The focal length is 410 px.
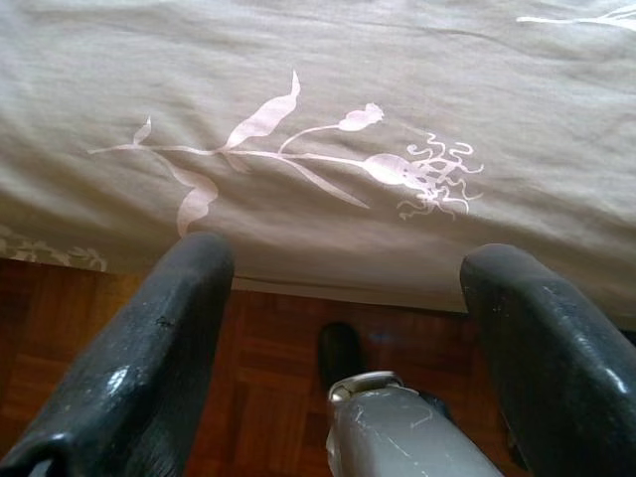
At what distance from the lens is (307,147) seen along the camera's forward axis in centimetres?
26.6

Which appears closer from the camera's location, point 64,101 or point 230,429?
point 64,101

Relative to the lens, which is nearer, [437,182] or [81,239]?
[437,182]

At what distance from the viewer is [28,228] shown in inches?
12.92

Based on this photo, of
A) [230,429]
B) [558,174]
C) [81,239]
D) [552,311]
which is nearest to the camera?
[552,311]

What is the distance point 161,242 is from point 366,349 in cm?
46.4

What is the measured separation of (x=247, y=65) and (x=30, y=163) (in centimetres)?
17.3

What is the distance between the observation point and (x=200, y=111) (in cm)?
27.5

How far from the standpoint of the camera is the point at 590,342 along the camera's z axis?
6.0cm

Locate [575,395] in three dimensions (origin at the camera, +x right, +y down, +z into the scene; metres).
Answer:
(0.039, 0.024, 0.060)

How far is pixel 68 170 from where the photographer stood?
0.283m

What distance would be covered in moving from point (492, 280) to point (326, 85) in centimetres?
22.0

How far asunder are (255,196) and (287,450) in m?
0.552

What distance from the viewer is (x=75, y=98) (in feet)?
0.922

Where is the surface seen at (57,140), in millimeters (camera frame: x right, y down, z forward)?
(-187, -68, 281)

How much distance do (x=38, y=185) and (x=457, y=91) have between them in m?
0.306

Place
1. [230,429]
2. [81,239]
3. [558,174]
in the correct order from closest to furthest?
[558,174], [81,239], [230,429]

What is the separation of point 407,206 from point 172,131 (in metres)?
0.168

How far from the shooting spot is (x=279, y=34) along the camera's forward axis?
281 mm

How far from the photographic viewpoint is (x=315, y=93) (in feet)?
0.890

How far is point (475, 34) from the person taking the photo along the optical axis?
27.2 cm

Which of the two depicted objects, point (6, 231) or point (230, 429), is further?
point (230, 429)

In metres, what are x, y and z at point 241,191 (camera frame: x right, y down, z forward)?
(-0.054, -0.031, 0.274)
